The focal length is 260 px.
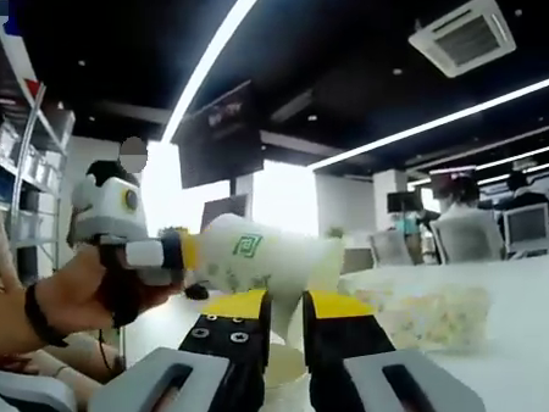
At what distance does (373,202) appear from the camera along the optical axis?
642.3cm

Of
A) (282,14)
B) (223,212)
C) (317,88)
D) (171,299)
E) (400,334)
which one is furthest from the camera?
(317,88)

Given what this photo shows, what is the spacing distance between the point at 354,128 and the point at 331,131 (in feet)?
1.414

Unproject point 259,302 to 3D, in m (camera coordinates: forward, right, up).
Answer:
(0.111, -0.007, -0.044)

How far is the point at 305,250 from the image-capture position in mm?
164

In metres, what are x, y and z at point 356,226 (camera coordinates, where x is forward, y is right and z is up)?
(6.190, 2.033, -0.527)

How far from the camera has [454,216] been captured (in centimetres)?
129.0

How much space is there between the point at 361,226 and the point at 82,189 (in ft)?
21.255

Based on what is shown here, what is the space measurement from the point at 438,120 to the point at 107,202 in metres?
4.376

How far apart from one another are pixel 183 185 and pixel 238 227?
126.3 centimetres

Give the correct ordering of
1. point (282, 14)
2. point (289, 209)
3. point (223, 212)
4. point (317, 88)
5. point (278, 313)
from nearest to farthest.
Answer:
1. point (278, 313)
2. point (223, 212)
3. point (282, 14)
4. point (317, 88)
5. point (289, 209)

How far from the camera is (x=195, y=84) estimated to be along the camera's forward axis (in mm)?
2739

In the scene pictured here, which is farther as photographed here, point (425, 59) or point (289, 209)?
point (289, 209)

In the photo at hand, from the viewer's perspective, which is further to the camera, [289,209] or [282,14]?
[289,209]

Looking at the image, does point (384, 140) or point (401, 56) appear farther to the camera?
point (384, 140)

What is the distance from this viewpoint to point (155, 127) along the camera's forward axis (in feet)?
14.151

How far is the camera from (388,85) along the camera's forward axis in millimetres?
2982

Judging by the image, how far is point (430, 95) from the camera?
3.020m

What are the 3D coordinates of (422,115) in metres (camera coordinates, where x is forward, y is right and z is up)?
(3.579, 2.462, 1.447)

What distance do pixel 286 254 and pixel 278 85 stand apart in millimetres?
3459

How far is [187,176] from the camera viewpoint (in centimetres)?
132.5

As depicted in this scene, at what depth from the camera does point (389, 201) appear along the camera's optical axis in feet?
13.483

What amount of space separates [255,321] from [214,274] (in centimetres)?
9.6
